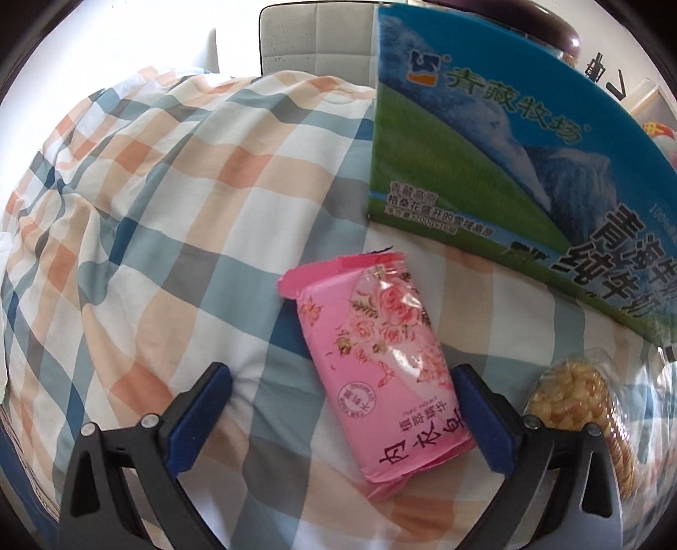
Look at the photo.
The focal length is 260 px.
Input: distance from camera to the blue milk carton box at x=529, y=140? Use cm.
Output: 5.8
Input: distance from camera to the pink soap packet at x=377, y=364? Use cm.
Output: 8.7
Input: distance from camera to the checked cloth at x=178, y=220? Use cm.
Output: 13.0
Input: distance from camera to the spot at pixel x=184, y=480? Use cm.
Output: 7.7
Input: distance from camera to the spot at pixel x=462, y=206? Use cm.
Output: 10.0
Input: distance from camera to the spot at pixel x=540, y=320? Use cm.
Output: 10.9
